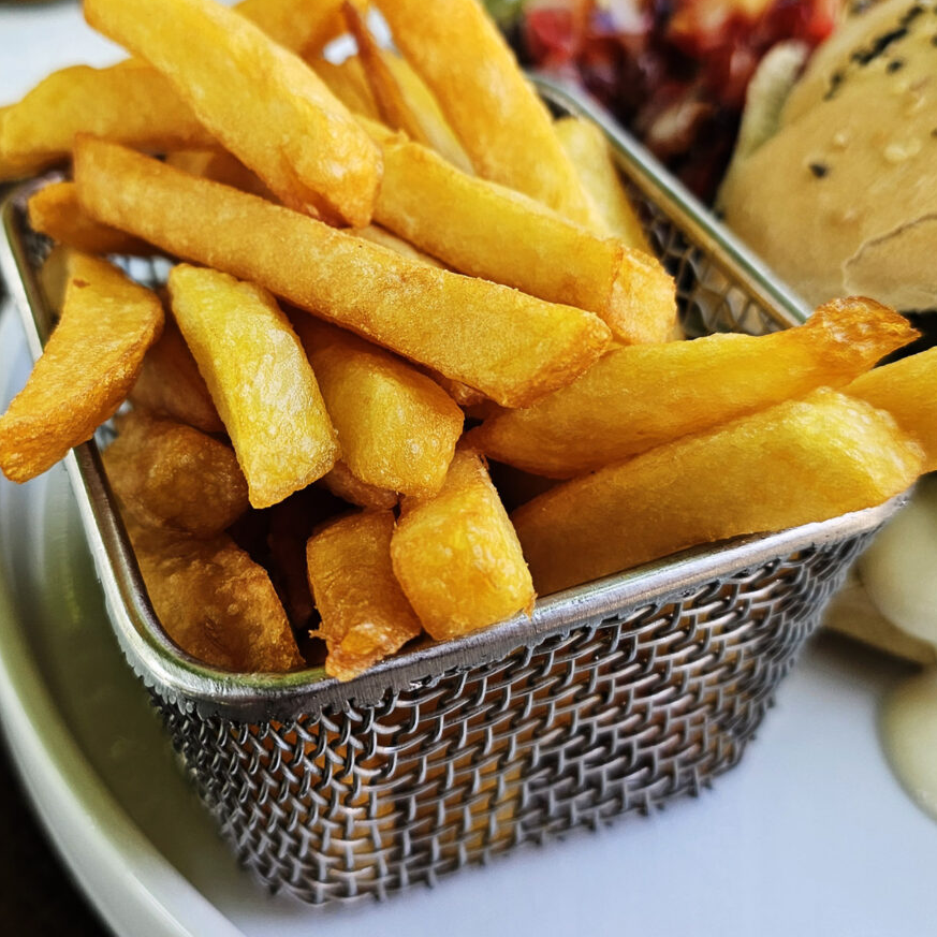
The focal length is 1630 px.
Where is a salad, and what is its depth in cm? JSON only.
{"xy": [685, 15], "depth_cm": 36.1}
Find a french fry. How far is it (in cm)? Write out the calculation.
Position in the image: (348, 280)
Edge pixels: (75, 170), (581, 372)
Apparent size = √((581 − 75)² + (372 − 170)²) = 545 px
Real size ≈ 7.1 cm
Distance from the camera = focal length × real size ÷ apparent size = 1630 × 7.1 ÷ 545 = 21.2 cm
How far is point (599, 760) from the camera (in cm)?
24.0
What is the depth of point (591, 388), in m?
0.21
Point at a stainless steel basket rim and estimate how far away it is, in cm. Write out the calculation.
Position in the image: (400, 668)
Edge pixels: (90, 536), (881, 523)
Apparent size = √((881 − 90)² + (536 − 523)²) = 791 px
Real size ≈ 9.8 cm
Distance from the camera = focal length × real size ÷ apparent size = 1630 × 9.8 ÷ 791 = 20.2 cm
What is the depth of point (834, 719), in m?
0.27
